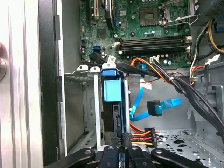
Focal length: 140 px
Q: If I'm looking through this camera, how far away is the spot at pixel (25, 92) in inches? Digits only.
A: 13.9
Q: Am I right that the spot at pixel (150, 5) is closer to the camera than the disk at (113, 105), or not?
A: no
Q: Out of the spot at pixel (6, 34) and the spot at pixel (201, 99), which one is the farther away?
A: spot at pixel (6, 34)
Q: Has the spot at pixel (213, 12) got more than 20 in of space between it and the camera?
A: no
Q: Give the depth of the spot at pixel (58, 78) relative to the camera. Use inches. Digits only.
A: 6.6
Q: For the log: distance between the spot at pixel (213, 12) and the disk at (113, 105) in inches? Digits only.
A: 10.5
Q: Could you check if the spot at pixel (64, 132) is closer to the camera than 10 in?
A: yes
